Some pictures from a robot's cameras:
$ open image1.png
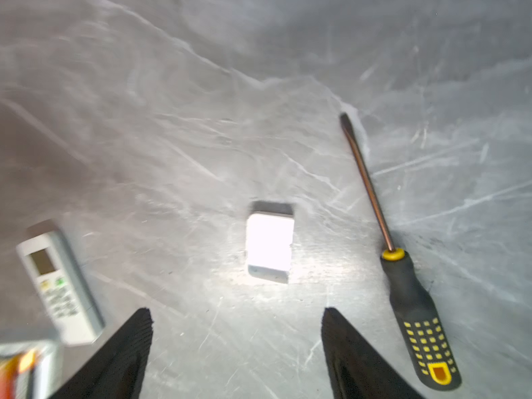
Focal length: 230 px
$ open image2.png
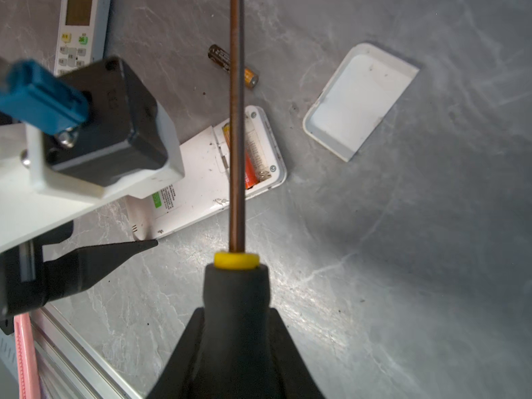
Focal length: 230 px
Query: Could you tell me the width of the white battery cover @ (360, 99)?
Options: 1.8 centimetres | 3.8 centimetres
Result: 3.8 centimetres
